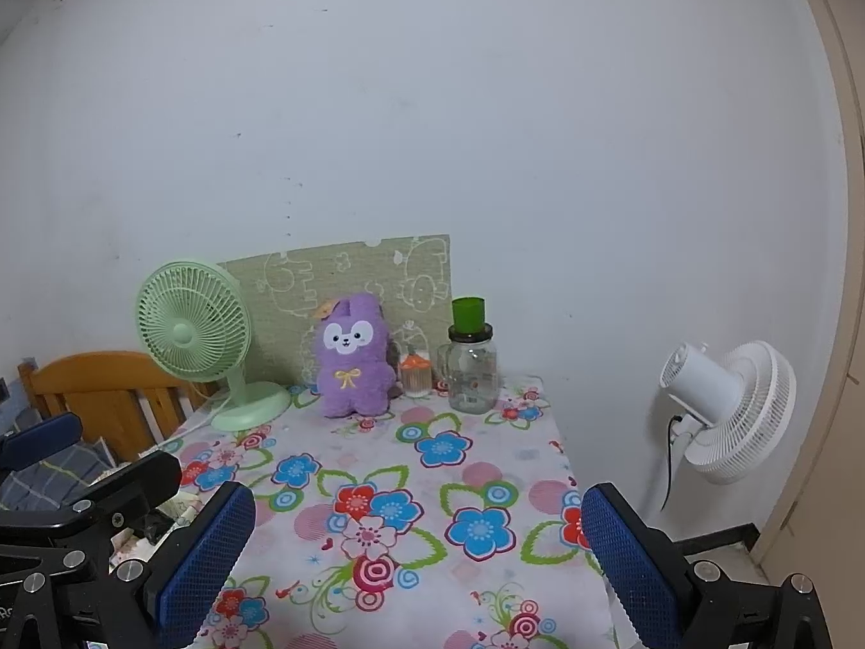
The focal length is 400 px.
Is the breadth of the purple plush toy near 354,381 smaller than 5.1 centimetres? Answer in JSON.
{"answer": false}

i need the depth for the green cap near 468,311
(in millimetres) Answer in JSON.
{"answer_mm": 602}

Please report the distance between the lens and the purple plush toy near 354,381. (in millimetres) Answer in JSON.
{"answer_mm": 668}

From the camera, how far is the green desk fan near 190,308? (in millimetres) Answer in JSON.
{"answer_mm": 540}

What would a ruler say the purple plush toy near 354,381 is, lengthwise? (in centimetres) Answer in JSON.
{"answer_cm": 22.0}

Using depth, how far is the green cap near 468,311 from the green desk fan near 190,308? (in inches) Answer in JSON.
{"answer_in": 17.3}

